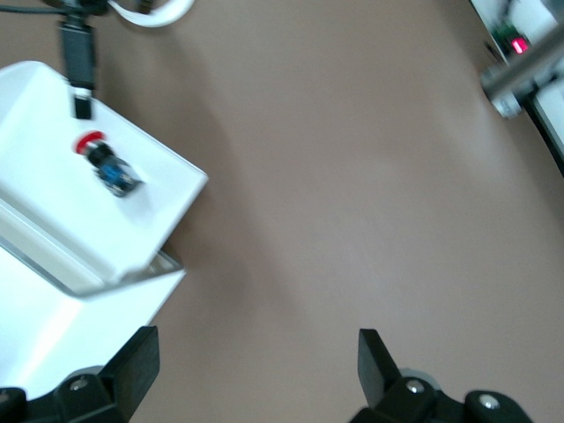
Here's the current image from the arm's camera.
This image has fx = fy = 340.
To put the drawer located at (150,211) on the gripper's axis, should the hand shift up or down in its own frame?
Up

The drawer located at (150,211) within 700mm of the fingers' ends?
Yep

